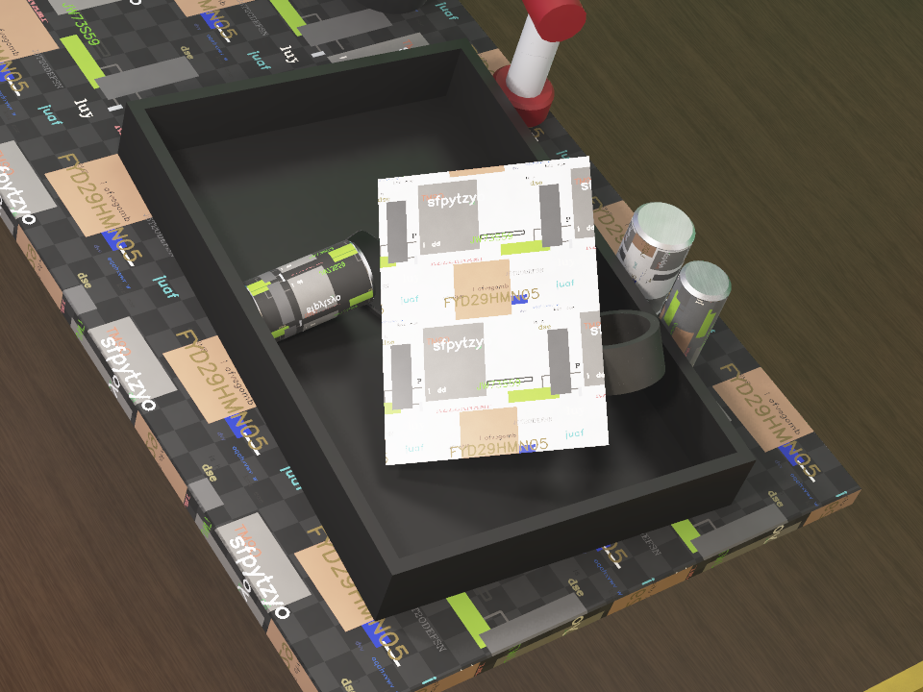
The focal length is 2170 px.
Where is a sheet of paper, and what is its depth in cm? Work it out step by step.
Pixel: (490, 312)
Endpoints: (381, 317), (598, 303)
Apparent size = sqrt((598 - 381)^2 + (317 - 303)^2) = 217 px
Physical size ≈ 20.9 cm
Depth = focal length * physical size / apparent size = 2170 * 20.9 / 217 = 209.0 cm
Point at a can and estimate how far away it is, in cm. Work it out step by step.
Pixel: (656, 249)
Endpoints: (636, 284), (673, 205)
Apparent size = sqrt((673 - 636)^2 + (284 - 205)^2) = 87 px
Physical size ≈ 8.9 cm
Depth = focal length * physical size / apparent size = 2170 * 8.9 / 87 = 222.0 cm
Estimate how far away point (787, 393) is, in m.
3.53
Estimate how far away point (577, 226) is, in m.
2.08
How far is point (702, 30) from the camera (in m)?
4.08
